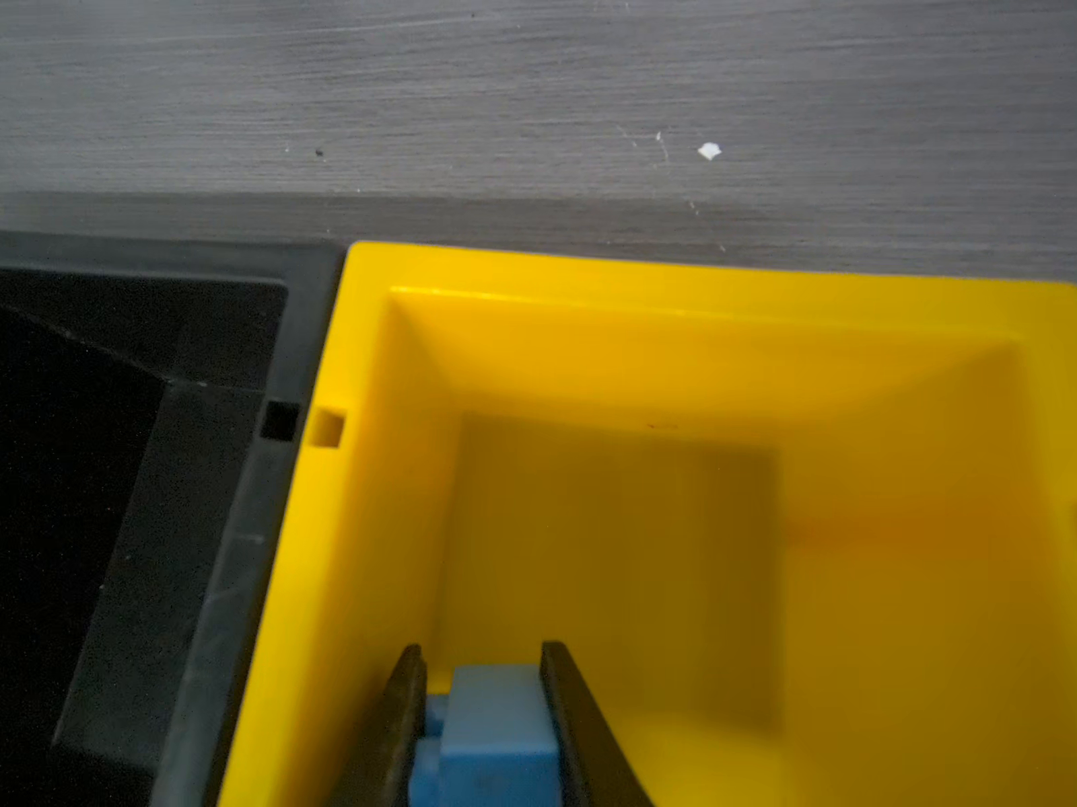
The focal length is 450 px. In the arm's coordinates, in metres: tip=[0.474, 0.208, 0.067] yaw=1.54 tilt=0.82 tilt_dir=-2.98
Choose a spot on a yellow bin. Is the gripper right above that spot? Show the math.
Yellow bin: at (707, 276)
Where the gripper would land: (510, 637)
Error right in the image ≈ 0.046 m
Error up in the image ≈ 0.062 m
Image right, in the arm's axes = (cos(yaw), sin(yaw)) = (cos(1.54), sin(1.54)) = (0.031, 1.000)
Image up, in the arm's axes = (-sin(yaw), cos(yaw)) = (-1.000, 0.031)
Move = error right * image right + error up * image up = 0.046 * (0.031, 1.000) + 0.062 * (-1.000, 0.031) = (-0.061, 0.048) m
Goal = tip + move = (0.474, 0.208) + (-0.061, 0.048) = (0.413, 0.256) m
Length of the move = sqrt((-0.061)^2 + 0.048^2) = 0.078 m
Lined up (within 0.02 m)? 0.078 >= 0.02, so no
